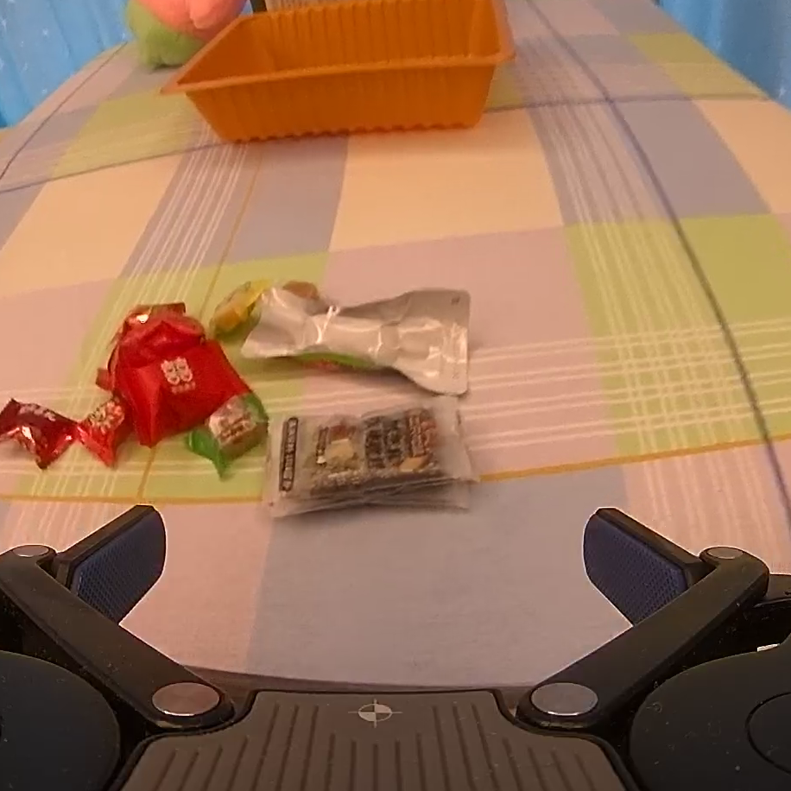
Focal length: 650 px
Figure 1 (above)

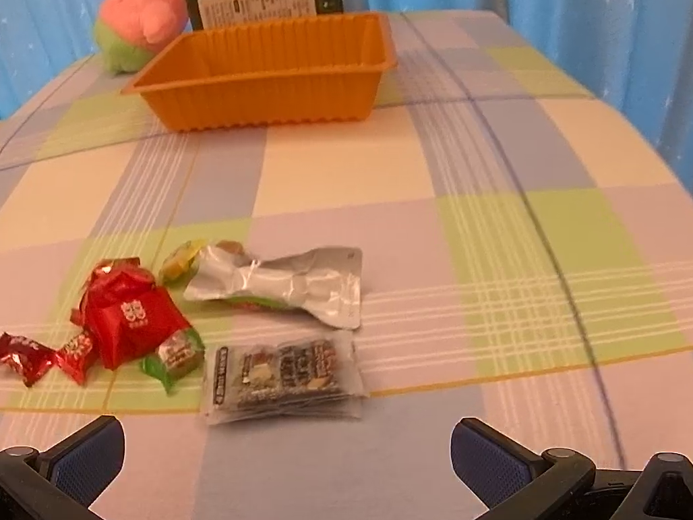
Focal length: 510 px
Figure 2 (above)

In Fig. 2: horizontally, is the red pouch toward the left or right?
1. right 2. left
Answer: 2
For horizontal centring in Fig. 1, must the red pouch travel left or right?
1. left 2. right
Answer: 2
